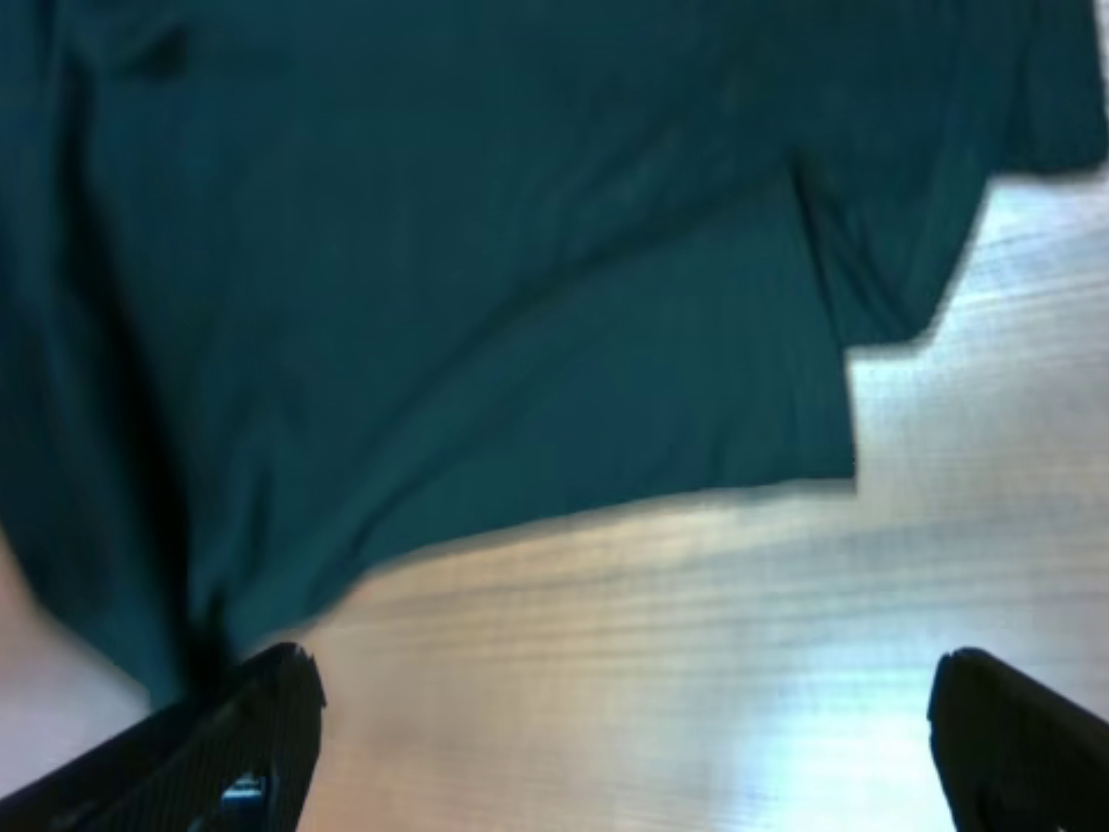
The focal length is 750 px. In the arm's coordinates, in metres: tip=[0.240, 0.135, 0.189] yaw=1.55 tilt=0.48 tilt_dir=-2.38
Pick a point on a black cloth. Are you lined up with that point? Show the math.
Black cloth: at (423, 273)
Spot straight below the gripper: (807, 460)
Error right in the image ≈ -0.168 m
Error up in the image ≈ 0.073 m
Image right, in the arm's axes = (cos(yaw), sin(yaw)) = (cos(1.55), sin(1.55)) = (0.021, 1.000)
Image up, in the arm's axes = (-sin(yaw), cos(yaw)) = (-1.000, 0.021)
Move = error right · image right + error up · image up = -0.168 · (0.021, 1.000) + 0.073 · (-1.000, 0.021) = (-0.077, -0.166) m
New position = tip + move = (0.240, 0.135) + (-0.077, -0.166) = (0.163, -0.031) m
Length of the move = √((-0.077)² + (-0.166)²) = 0.183 m
Lined up (within 0.02 m)? 0.183 ≥ 0.02, so no
